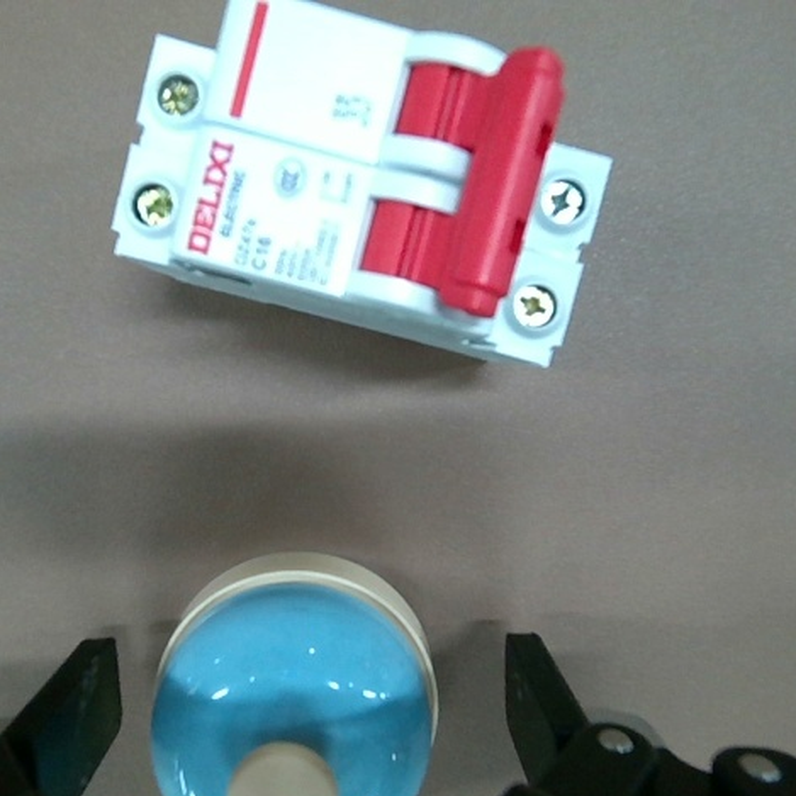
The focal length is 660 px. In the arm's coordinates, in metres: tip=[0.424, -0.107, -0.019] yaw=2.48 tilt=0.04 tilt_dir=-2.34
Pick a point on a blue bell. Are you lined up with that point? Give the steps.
Blue bell: at (296, 688)
Spot straight below the gripper: (312, 649)
Error right in the image: about -0.001 m
Error up in the image: about 0.011 m, ignoring height (the point only appears below the landing spot because of the viewpoint)
Image right, in the arm's axes = (cos(yaw), sin(yaw)) = (cos(2.48), sin(2.48)) = (-0.789, 0.614)
Image up, in the arm's axes = (-sin(yaw), cos(yaw)) = (-0.614, -0.789)
Move = error right * image right + error up * image up = -0.001 * (-0.789, 0.614) + 0.011 * (-0.614, -0.789) = (-0.006, -0.009) m
Target = tip + move = (0.424, -0.107) + (-0.006, -0.009) = (0.418, -0.116) m
Length of the move = sqrt((-0.006)^2 + (-0.009)^2) = 0.011 m
Lined up (within 0.02 m)? 0.011 < 0.02, so yes
